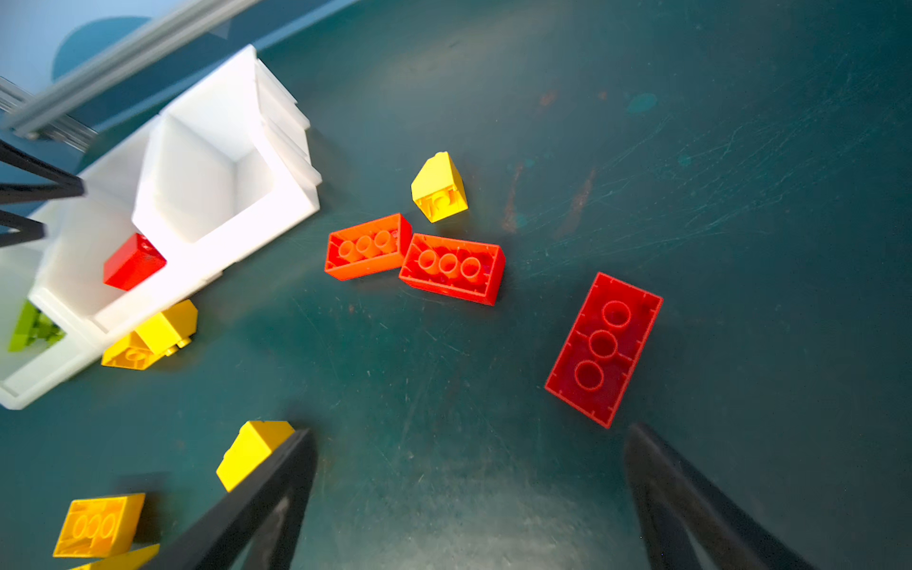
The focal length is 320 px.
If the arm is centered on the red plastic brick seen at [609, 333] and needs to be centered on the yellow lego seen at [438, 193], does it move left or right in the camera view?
left
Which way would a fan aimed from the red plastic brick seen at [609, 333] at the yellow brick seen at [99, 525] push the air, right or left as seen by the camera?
left
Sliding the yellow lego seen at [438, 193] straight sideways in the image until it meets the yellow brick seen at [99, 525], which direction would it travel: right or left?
left
